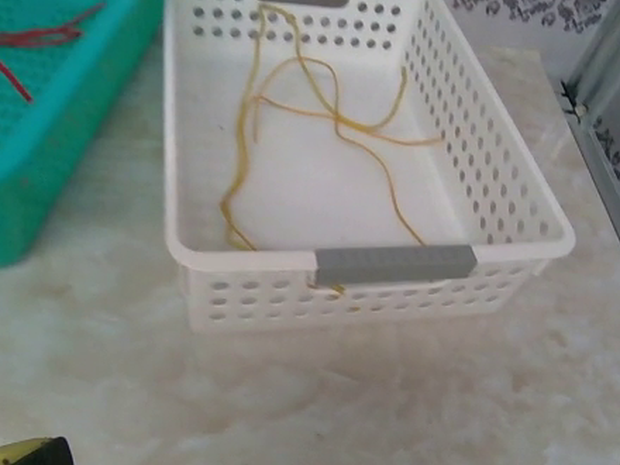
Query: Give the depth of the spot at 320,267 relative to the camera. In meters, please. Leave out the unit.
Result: 0.25
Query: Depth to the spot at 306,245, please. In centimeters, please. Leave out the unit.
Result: 35
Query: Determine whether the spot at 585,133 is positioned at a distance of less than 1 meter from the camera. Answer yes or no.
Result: yes
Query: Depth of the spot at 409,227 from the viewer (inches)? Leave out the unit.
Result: 15
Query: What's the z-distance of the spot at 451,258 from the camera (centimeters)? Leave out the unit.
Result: 26
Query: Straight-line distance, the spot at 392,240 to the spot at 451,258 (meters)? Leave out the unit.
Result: 0.11
